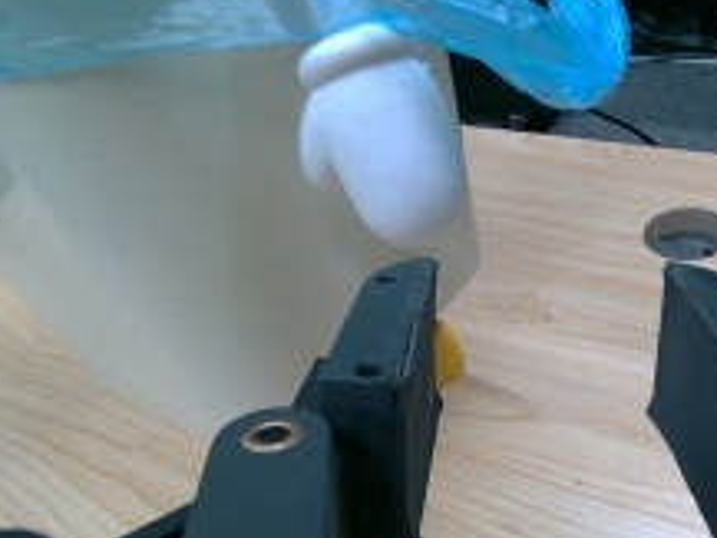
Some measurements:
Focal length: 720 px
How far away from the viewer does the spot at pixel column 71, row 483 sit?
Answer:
Around 15.4 inches
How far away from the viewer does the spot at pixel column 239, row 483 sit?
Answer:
Around 2.6 inches
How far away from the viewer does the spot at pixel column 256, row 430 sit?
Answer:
Around 2.9 inches
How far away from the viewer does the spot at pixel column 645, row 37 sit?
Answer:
Around 78.2 inches
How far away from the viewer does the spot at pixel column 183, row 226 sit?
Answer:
Around 7.9 inches
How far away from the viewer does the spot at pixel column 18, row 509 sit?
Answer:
Around 15.2 inches
